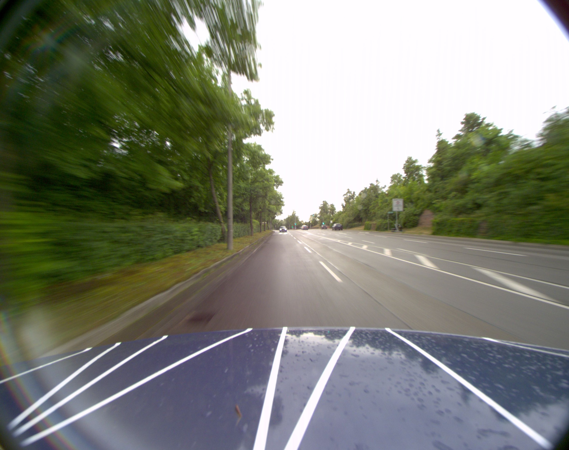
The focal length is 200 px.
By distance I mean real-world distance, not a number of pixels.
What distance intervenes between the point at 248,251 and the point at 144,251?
262 inches

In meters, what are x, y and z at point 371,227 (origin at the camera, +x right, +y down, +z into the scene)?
(14.84, -0.02, 34.74)

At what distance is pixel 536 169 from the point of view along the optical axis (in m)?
11.7

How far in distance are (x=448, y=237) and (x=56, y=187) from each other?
77.7ft

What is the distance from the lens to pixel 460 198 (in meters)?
17.7

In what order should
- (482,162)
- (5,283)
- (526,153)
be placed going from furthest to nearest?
(482,162) → (526,153) → (5,283)

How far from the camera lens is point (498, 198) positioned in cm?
1370

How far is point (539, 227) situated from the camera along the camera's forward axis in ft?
35.0

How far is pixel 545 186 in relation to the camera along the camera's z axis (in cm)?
1095

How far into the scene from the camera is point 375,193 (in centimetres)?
4122

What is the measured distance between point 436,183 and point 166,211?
26171 millimetres

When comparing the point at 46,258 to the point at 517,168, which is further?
the point at 517,168

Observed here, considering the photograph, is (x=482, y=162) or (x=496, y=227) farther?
(x=482, y=162)

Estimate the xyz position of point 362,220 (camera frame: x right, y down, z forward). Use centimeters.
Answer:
(1799, -166, 4706)

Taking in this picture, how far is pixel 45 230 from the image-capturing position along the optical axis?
10.7ft

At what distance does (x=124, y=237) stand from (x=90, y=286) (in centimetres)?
131

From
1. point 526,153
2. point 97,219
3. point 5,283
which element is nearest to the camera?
point 5,283

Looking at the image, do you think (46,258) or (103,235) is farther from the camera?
(103,235)

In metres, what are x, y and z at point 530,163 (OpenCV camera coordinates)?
(15.06, -3.90, 12.30)

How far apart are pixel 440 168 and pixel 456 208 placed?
30.9 feet

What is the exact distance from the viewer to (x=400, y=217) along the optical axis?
2802 centimetres

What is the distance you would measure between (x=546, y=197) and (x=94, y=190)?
24.1 metres

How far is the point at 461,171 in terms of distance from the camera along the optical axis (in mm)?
20271
